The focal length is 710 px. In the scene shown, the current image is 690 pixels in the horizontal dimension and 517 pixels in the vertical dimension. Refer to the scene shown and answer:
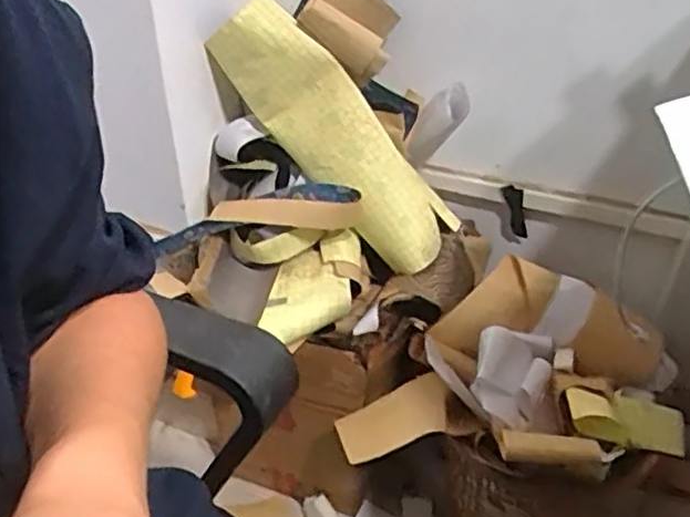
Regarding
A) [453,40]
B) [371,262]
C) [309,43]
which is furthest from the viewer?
[453,40]

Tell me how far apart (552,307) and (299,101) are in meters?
0.39

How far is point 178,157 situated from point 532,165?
461 millimetres

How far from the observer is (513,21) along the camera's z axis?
3.109 feet

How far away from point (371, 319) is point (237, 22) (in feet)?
1.19

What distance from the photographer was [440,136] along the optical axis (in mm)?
886

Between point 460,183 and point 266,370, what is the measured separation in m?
0.57

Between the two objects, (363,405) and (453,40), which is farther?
(453,40)

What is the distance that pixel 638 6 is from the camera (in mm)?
851

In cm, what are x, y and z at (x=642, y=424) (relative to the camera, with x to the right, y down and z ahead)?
(32.8, 18.2, 79.9)

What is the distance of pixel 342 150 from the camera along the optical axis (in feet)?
2.67

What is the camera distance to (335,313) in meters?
0.81

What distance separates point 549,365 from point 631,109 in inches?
12.51

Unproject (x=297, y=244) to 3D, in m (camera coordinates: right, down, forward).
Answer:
(-0.055, -0.017, 0.812)

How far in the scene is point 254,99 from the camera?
2.683 feet

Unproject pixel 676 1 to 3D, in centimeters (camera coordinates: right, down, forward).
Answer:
(38.8, -30.1, 83.0)

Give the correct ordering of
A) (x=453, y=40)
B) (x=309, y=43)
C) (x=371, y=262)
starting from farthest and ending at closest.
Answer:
1. (x=453, y=40)
2. (x=371, y=262)
3. (x=309, y=43)

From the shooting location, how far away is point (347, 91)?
0.80 m

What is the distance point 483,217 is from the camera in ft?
3.34

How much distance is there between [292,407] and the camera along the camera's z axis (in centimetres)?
87.8

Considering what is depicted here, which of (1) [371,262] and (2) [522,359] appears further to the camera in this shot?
(1) [371,262]

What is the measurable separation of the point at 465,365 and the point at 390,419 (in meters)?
0.12

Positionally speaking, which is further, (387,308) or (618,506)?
(618,506)
